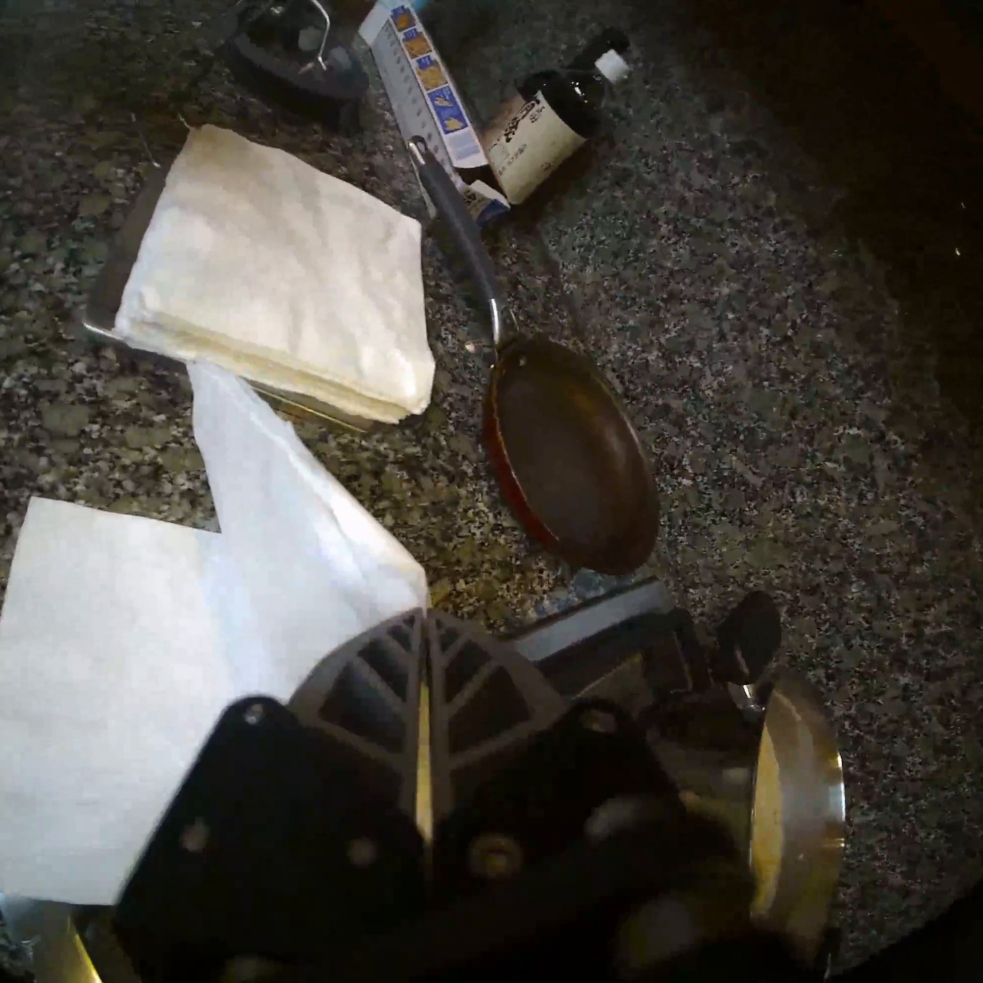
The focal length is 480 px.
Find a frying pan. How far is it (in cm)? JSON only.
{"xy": [562, 442], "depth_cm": 42.6}
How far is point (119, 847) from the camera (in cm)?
16.3
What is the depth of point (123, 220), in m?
0.261
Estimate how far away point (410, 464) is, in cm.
33.0
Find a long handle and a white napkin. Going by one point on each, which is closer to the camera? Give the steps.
Long handle: pixel (448, 202), depth ~ 36.2 cm
White napkin: pixel (271, 271), depth ~ 25.9 cm
Depths: 25.9 < 36.2
Closer to the camera: white napkin
